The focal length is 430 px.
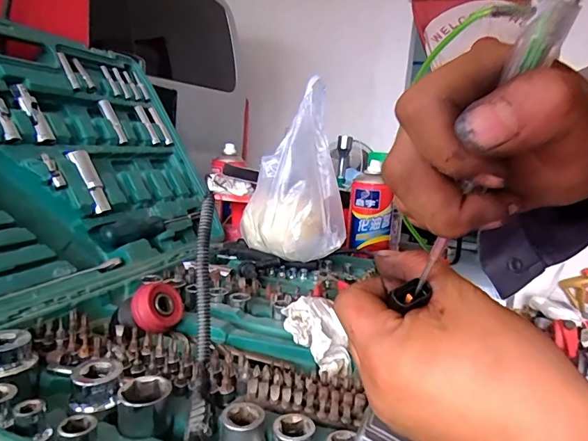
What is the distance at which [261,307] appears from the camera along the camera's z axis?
0.443m

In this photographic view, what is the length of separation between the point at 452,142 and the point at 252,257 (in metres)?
0.448

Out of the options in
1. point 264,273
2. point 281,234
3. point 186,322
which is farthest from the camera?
point 264,273

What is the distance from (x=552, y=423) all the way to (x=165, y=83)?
2.117m

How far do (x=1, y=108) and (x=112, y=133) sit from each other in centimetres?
14.1

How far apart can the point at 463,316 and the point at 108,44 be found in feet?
9.292

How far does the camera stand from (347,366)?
0.333 m

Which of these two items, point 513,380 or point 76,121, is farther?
point 76,121

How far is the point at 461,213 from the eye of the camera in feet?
0.565

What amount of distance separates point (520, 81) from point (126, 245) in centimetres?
46.4

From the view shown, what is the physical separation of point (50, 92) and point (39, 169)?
0.115 meters

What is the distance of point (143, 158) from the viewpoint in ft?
2.052

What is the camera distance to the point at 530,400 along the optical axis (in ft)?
0.559

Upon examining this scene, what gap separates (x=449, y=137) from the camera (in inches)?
6.10

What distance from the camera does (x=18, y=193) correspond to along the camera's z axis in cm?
43.4

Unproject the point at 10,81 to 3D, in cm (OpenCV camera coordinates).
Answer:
(-30.0, -14.8, 46.8)

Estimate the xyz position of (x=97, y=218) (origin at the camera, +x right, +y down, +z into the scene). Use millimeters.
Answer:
(-224, -3, 501)

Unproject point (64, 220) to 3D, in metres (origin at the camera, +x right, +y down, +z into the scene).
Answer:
(-0.244, 0.000, 0.467)

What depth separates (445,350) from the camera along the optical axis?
0.598 feet

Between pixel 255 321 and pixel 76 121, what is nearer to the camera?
pixel 255 321

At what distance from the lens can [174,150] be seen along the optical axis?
680 mm

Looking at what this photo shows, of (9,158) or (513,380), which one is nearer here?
(513,380)

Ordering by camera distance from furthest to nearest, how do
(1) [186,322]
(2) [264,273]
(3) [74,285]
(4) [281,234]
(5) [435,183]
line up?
(2) [264,273] > (4) [281,234] > (3) [74,285] > (1) [186,322] > (5) [435,183]
